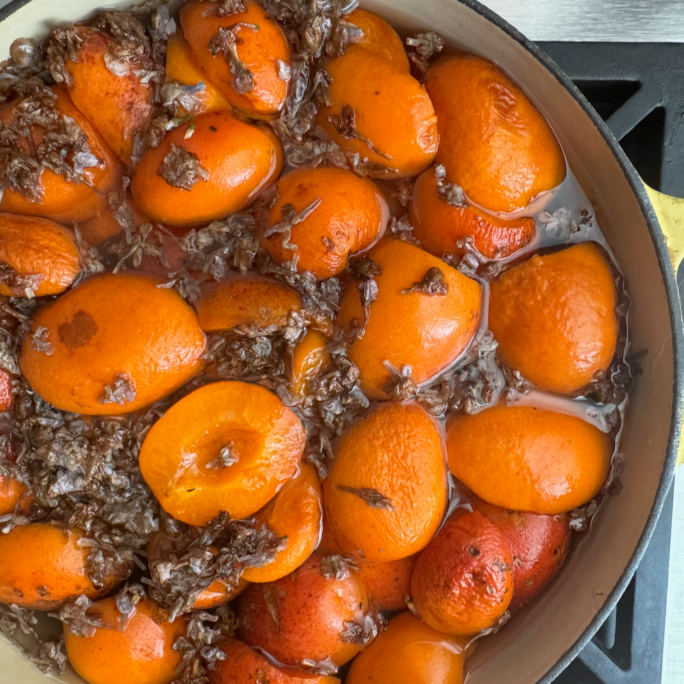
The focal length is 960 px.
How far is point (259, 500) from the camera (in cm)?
27.9
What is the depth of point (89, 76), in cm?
27.0
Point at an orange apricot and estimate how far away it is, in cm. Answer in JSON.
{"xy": [112, 345], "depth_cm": 26.2}
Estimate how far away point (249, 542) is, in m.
0.274
